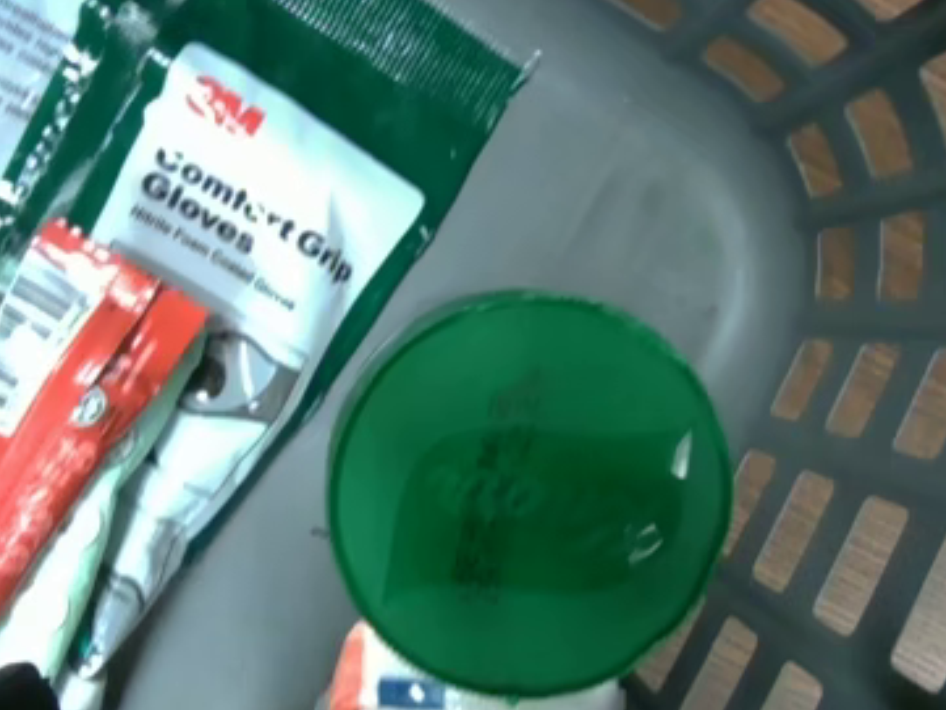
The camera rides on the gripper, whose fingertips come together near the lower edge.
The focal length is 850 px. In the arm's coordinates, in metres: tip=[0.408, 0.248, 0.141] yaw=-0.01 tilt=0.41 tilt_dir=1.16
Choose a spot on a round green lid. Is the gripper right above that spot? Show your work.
Round green lid: pixel (530, 480)
Going straight down, the gripper lands at: (497, 606)
Error right in the image ~ 0.005 m
Error up in the image ~ 0.019 m
Image right, in the arm's axes = (cos(yaw), sin(yaw)) = (cos(-0.01), sin(-0.01)) = (1.000, -0.010)
Image up, in the arm's axes = (-sin(yaw), cos(yaw)) = (0.010, 1.000)
Move = error right * image right + error up * image up = 0.005 * (1.000, -0.010) + 0.019 * (0.010, 1.000) = (0.005, 0.019) m
New position = tip + move = (0.408, 0.248) + (0.005, 0.019) = (0.413, 0.267) m
Distance to move = sqrt(0.005**2 + 0.019**2) = 0.01965 m
Lined up (within 0.02 m)? 0.01965 < 0.02, so yes
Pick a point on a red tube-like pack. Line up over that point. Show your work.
Red tube-like pack: pixel (95, 331)
Going straight down, the gripper lands at: (497, 606)
Error right in the image ~ -0.072 m
Error up in the image ~ 0.041 m
Image right, in the arm's axes = (cos(yaw), sin(yaw)) = (cos(-0.01), sin(-0.01)) = (1.000, -0.010)
Image up, in the arm's axes = (-sin(yaw), cos(yaw)) = (0.010, 1.000)
Move = error right * image right + error up * image up = -0.072 * (1.000, -0.010) + 0.041 * (0.010, 1.000) = (-0.072, 0.042) m
New position = tip + move = (0.408, 0.248) + (-0.072, 0.042) = (0.336, 0.290) m
Distance to move = sqrt((-0.072)**2 + 0.042**2) = 0.083 m
Lined up before the move (within 0.02 m)? 0.083 >= 0.02, so no
